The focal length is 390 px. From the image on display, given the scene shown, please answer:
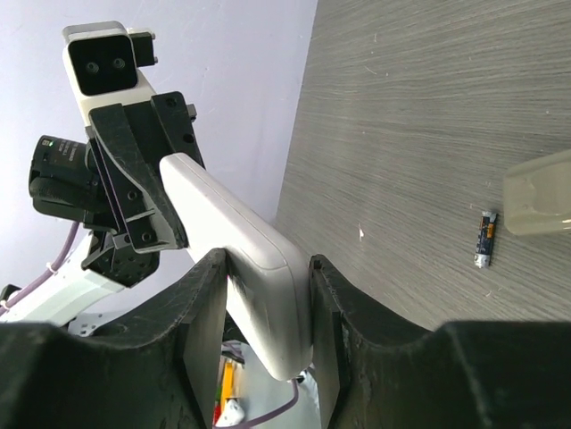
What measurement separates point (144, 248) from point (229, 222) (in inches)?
5.24

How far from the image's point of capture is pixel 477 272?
0.302 metres

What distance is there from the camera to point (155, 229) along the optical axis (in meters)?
0.251

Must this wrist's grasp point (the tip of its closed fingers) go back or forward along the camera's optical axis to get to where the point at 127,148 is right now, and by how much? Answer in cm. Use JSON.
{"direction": "forward", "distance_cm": 9.4}

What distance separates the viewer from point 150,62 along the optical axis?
0.937ft

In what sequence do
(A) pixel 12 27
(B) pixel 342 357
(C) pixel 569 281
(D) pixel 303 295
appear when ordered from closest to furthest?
(B) pixel 342 357 < (D) pixel 303 295 < (C) pixel 569 281 < (A) pixel 12 27

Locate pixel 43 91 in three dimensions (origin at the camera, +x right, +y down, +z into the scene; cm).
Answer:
(-42.1, -21.3, 65.5)

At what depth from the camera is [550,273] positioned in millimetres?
248

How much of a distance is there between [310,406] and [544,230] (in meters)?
0.414

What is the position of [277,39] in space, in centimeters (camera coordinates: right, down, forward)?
(-1.5, -34.0, 75.0)

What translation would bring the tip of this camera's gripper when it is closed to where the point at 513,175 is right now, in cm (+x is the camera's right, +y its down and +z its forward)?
(15.9, -4.3, 11.0)

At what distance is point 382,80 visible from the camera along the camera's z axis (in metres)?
0.461

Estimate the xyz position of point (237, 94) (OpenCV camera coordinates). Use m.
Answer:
(-0.094, -0.236, 0.756)

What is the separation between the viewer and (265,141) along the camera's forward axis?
2.621ft

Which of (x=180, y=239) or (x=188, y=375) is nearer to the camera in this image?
(x=188, y=375)

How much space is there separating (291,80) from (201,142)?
220mm

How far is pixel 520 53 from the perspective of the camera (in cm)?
28.8

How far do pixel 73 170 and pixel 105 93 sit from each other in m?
0.084

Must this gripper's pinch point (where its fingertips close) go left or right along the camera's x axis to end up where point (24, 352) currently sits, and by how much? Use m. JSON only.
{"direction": "left", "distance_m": 0.016}

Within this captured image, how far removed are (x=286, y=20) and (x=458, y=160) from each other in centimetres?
54.6

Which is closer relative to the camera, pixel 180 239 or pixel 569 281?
pixel 180 239

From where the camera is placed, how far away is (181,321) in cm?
7.8

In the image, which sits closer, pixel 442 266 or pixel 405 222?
pixel 442 266

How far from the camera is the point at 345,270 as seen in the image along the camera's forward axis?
493 millimetres

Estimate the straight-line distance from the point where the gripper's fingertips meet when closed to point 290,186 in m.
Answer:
0.576

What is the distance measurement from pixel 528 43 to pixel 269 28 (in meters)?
0.554

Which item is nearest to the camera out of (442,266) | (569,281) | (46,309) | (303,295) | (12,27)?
(303,295)
